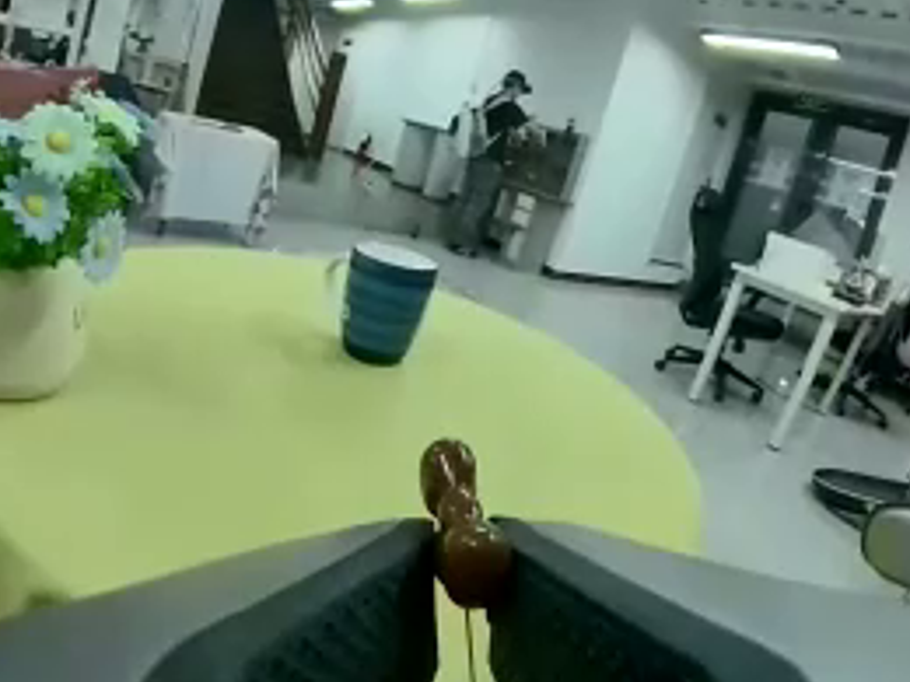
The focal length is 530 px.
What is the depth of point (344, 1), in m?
5.686
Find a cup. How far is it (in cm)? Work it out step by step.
Position in the image: (386, 306)
Edge pixels: (343, 293), (425, 314)
Size in the image = sqrt((425 - 343)^2 + (314 - 293)^2) = 85 px
Actual size ≈ 7.3 cm
Distance = focal length * actual size / size in the image = 530 * 7.3 / 85 = 45.5 cm
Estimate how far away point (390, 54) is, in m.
5.716
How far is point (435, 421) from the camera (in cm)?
40.1
